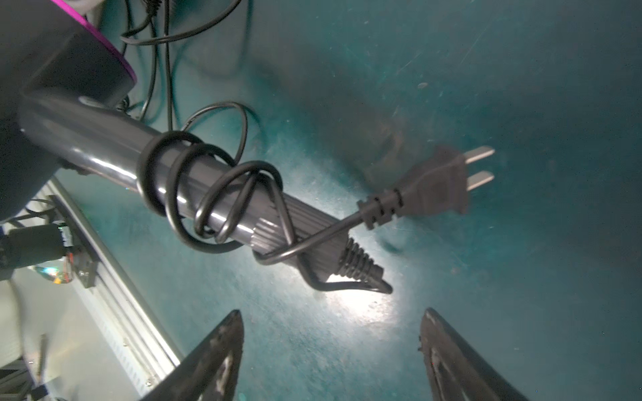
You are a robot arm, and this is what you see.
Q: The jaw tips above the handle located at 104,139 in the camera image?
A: No
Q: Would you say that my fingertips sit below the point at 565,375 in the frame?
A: No
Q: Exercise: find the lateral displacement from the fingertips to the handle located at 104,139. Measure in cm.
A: 11.1 cm left
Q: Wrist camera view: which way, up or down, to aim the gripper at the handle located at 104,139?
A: Up
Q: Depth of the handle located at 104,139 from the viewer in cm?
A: Approximately 11.0 cm
